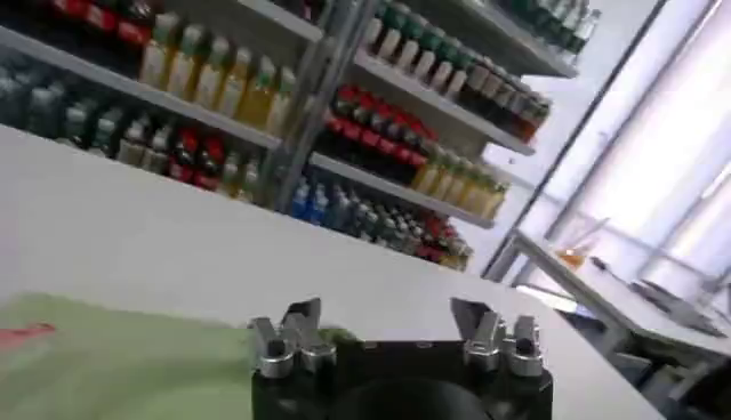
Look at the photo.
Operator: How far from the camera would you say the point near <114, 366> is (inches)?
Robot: 10.0 inches.
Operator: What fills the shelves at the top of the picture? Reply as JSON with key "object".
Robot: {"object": "bottles"}
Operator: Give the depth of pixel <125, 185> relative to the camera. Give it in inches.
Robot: 17.6 inches.
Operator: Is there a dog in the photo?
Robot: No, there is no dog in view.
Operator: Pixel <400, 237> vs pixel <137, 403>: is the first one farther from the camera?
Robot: Yes.
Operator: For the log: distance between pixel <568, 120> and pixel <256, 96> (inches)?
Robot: 76.7 inches.
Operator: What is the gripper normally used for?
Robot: It is used for grasping and holding objects.
